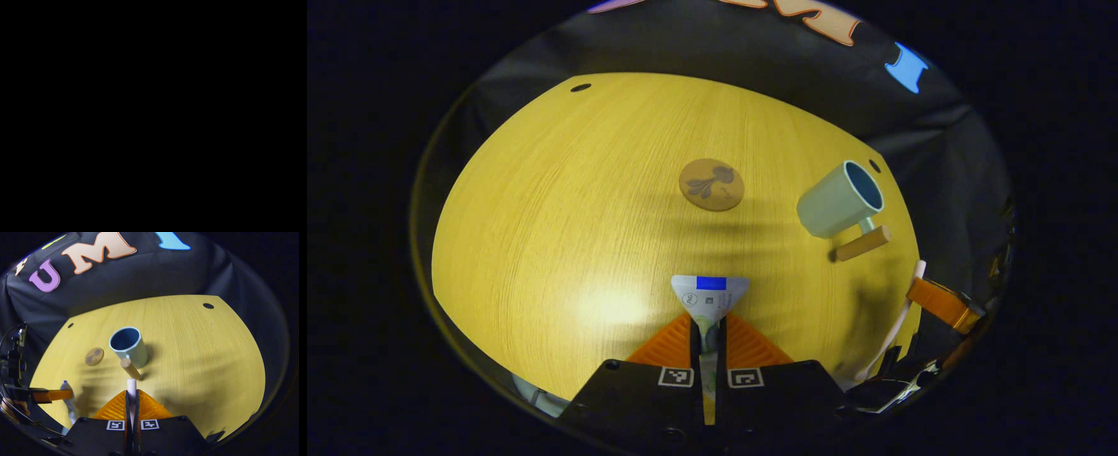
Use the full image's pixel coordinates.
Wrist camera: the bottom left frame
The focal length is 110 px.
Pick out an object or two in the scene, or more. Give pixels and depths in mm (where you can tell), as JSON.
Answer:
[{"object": "white toothbrush", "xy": [131, 386], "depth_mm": 130}, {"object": "pale blue cup", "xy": [128, 346]}, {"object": "tube", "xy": [68, 402], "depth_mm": 162}]

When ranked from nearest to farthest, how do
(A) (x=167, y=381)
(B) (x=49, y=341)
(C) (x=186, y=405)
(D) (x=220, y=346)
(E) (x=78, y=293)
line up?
1. (C) (x=186, y=405)
2. (A) (x=167, y=381)
3. (D) (x=220, y=346)
4. (E) (x=78, y=293)
5. (B) (x=49, y=341)

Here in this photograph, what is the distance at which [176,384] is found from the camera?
22.0 cm

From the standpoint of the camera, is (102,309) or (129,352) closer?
(129,352)

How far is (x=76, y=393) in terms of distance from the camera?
23.9 cm

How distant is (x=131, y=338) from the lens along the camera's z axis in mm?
270

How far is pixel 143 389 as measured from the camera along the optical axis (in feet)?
0.750

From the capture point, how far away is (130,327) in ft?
0.800

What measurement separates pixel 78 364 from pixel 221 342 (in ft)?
1.654

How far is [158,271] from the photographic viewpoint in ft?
1.398

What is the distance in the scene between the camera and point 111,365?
11.67 inches

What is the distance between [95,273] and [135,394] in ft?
2.153

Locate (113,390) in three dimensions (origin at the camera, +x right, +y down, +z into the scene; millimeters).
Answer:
(-91, 140, 238)

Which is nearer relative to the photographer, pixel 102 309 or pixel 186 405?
pixel 186 405

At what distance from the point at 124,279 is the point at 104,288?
0.136 meters

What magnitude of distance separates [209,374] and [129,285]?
59.2cm

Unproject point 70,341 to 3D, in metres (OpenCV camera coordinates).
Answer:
(-0.422, -0.022, 0.444)

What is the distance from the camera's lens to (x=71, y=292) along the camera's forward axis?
1.523 ft
